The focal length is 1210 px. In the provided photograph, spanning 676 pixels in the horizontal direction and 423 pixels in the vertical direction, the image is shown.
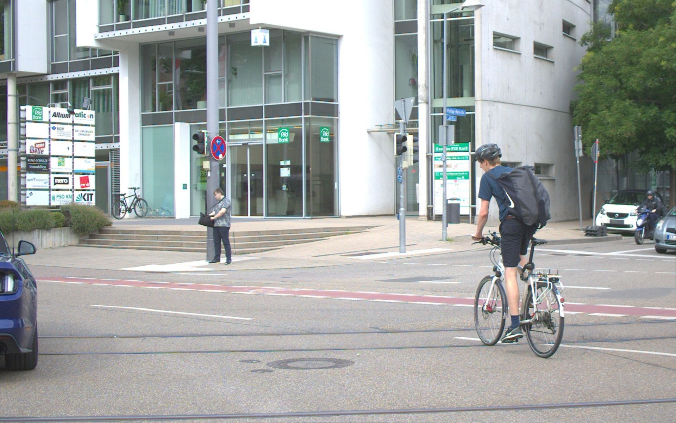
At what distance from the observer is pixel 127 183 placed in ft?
157

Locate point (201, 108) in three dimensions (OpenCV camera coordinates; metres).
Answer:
(-5.43, -4.00, 48.97)

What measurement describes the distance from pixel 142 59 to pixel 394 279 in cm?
2551

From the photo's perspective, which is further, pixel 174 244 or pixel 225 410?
pixel 174 244

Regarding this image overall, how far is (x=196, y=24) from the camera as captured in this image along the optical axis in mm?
42002

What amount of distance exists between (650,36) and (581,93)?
6.03 meters

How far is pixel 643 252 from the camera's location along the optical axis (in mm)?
32761

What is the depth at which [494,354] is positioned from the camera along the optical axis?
37.1ft

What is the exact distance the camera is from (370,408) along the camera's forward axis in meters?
8.55

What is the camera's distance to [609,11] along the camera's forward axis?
167 ft

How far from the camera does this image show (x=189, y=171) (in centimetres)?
4477

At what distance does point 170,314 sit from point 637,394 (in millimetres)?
7676

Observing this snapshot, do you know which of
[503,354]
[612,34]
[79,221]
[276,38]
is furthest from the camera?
[612,34]

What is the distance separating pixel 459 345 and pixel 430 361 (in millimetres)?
1408

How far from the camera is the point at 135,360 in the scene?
11157 millimetres

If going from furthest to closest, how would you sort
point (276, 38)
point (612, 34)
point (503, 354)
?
1. point (612, 34)
2. point (276, 38)
3. point (503, 354)

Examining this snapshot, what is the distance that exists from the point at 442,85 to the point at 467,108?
1.23m

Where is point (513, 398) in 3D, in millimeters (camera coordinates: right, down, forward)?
(1318, 1409, 8954)

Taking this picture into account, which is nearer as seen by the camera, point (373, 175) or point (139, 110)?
point (373, 175)

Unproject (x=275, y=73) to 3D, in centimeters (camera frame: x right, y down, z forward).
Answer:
(-213, -470, 4272)

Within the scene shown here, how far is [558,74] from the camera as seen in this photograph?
44.1 meters

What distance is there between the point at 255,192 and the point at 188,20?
7879 mm

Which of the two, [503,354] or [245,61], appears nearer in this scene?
[503,354]
